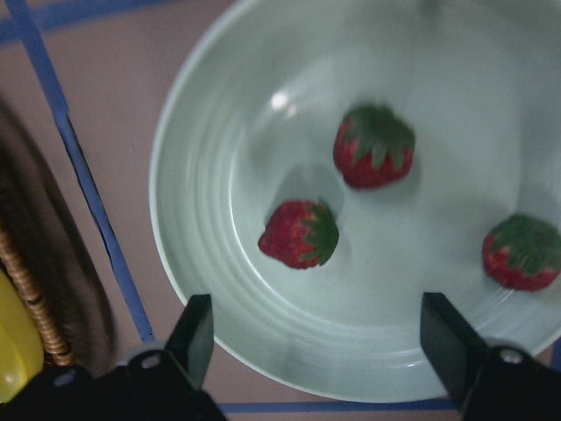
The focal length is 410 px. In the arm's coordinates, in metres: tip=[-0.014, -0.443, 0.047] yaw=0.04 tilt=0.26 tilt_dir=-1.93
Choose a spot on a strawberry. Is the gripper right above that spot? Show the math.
Strawberry: at (301, 236)
Going straight down, the gripper lands at: (321, 262)
Gap right in the picture ≈ -0.008 m
Gap up in the picture ≈ 0.015 m
Picture right, in the arm's axes = (cos(yaw), sin(yaw)) = (cos(0.04), sin(0.04)) = (0.999, 0.040)
Picture up, in the arm's axes = (-sin(yaw), cos(yaw)) = (-0.040, 0.999)
Move = gap right × picture right + gap up × picture up = -0.008 × (0.999, 0.040) + 0.015 × (-0.040, 0.999) = (-0.009, 0.015) m
Target = tip + move = (-0.014, -0.443) + (-0.009, 0.015) = (-0.023, -0.428) m
Length of the move = √((-0.009)² + 0.015²) = 0.017 m
Lined up (within 0.02 m)? 0.017 < 0.02, so yes
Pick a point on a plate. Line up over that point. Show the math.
Plate: at (468, 70)
Going straight down, the gripper lands at: (321, 262)
Gap right in the picture ≈ 0.054 m
Gap up in the picture ≈ 0.083 m
Picture right, in the arm's axes = (cos(yaw), sin(yaw)) = (cos(0.04), sin(0.04)) = (0.999, 0.040)
Picture up, in the arm's axes = (-sin(yaw), cos(yaw)) = (-0.040, 0.999)
Move = gap right × picture right + gap up × picture up = 0.054 × (0.999, 0.040) + 0.083 × (-0.040, 0.999) = (0.051, 0.085) m
Target = tip + move = (-0.014, -0.443) + (0.051, 0.085) = (0.037, -0.358) m
Length of the move = √(0.051² + 0.085²) = 0.099 m
Already lined up (within 0.02 m)? 0.099 ≥ 0.02, so no
